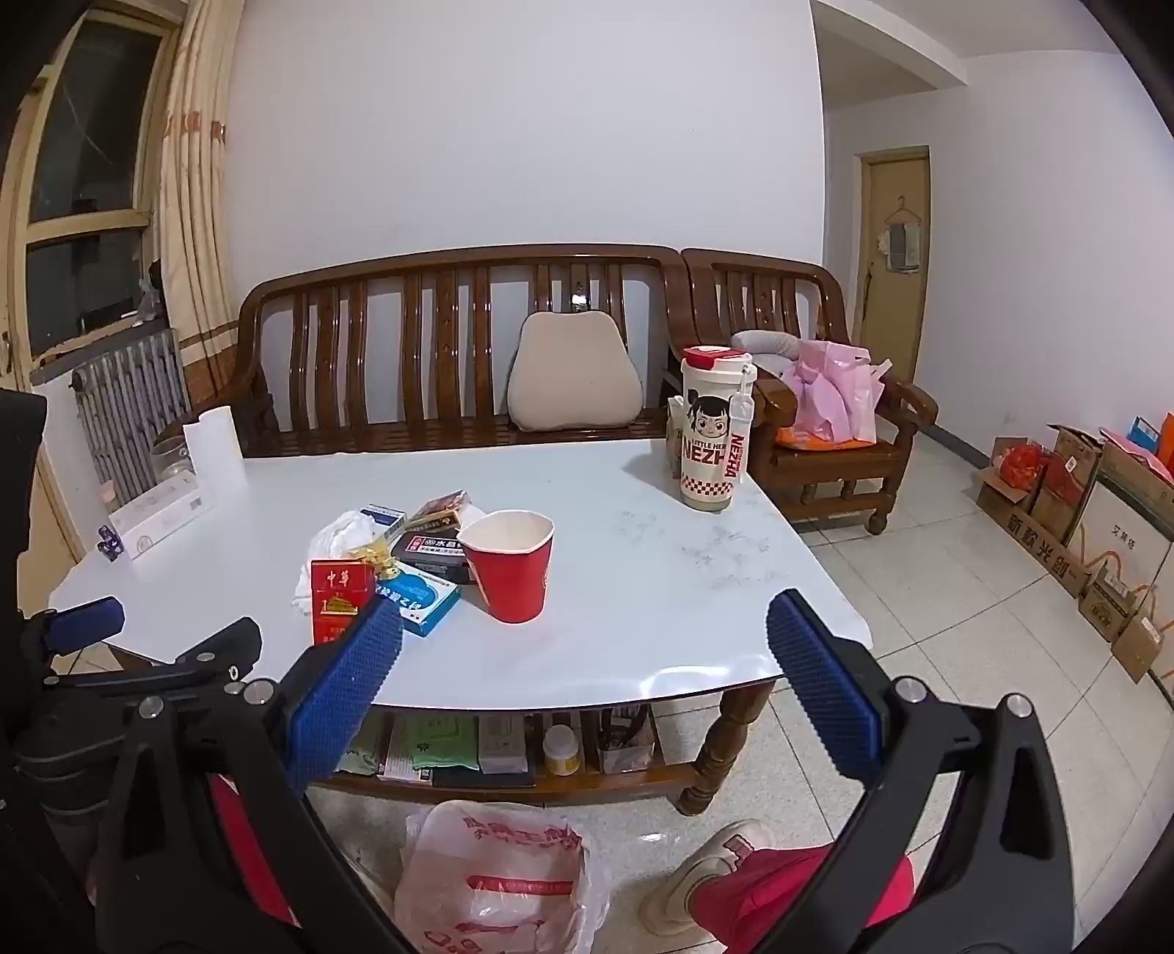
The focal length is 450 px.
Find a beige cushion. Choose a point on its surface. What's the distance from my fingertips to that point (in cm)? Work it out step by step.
Where the fingertips would meet: at (592, 595), depth ~ 12.9 cm
Beige cushion: at (572, 376), depth ~ 136.9 cm
Forward = object depth - fingertip depth = 136.9 - 12.9 = 124.0 cm
Right of the fingertips ~ -5.0 cm
Down from the fingertips ~ -32.9 cm
Straight-line distance = sqrt(forward**2 + right**2 + down**2) = sqrt(124.0**2 + (-5.0)**2 + (-32.9)**2) = 128.4 cm
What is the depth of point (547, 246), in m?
1.431
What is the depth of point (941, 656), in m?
0.852
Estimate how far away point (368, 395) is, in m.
1.525
